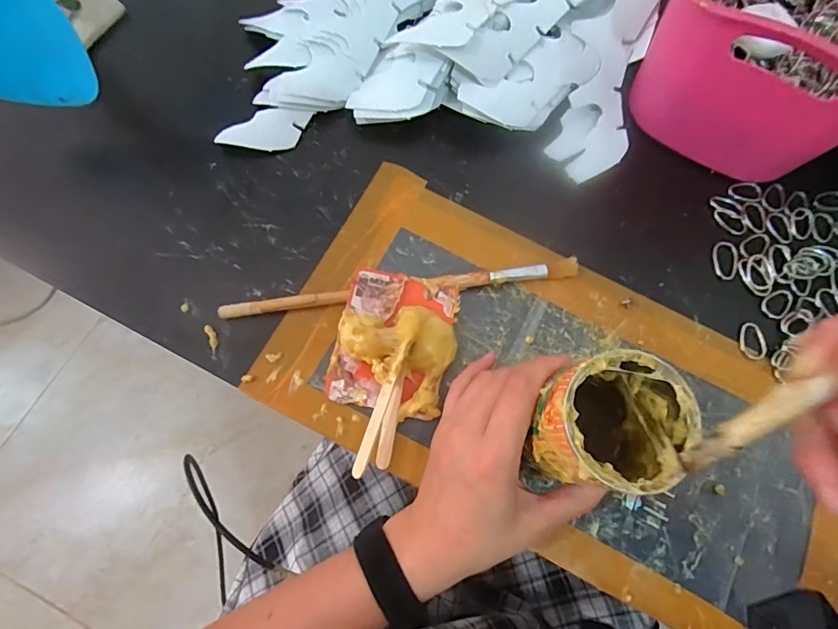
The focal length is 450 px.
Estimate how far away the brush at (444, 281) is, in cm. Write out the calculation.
Edge pixels: (216, 311), (578, 265)
Actual size parallel to the image plane ≈ 28.0 cm
Size in pixels = √((578 - 216)² + (311 - 265)²) = 365 px
Depth = focal length × actual size / size in pixels = 450 × 28.0 / 365 = 34.5 cm
